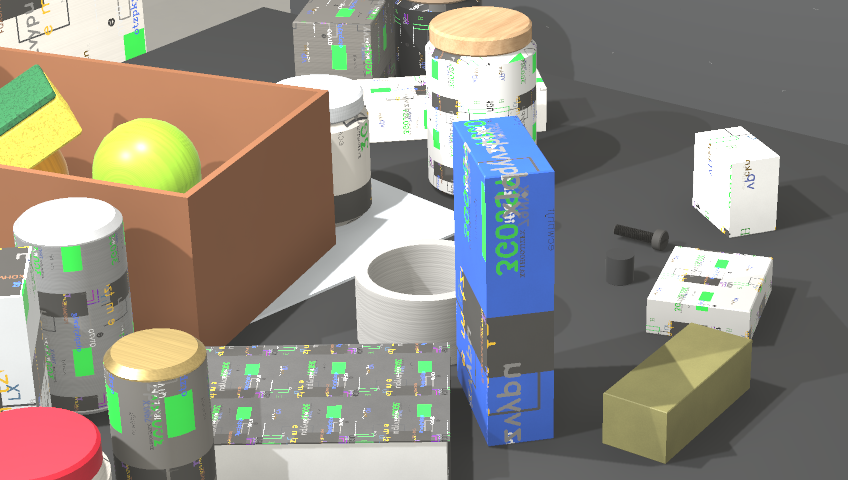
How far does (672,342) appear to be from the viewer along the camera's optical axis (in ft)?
3.921

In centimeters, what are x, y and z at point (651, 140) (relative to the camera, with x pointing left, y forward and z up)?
(-18.7, 158.5, 8.2)

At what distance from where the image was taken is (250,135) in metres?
1.400

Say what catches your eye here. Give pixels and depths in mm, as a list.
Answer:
- box [504, 278]: 1110 mm

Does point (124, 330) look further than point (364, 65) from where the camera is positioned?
No

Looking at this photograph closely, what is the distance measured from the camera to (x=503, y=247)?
1.101 m

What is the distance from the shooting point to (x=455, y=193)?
117.3 cm

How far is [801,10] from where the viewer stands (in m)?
1.610

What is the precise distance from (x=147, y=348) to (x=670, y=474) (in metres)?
0.323

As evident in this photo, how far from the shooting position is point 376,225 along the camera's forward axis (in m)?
1.442

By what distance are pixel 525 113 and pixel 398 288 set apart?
219 millimetres

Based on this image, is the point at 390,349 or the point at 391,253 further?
the point at 391,253

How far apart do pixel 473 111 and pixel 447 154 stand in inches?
1.74

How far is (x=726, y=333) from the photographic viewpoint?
1.204m

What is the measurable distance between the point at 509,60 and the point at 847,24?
32.6 centimetres

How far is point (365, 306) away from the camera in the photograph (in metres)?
1.252

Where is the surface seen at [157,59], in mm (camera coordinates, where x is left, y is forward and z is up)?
(248, 1794, 168)

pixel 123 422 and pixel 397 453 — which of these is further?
pixel 397 453
